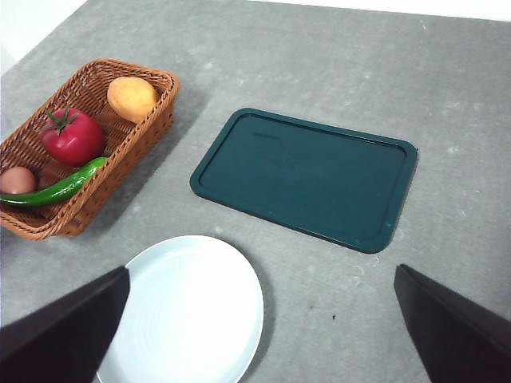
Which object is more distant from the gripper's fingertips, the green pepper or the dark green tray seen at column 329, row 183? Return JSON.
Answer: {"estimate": "green pepper"}
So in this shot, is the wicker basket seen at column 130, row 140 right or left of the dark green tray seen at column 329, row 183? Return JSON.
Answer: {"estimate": "left"}
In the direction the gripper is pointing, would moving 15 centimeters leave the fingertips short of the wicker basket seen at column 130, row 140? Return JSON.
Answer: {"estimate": true}
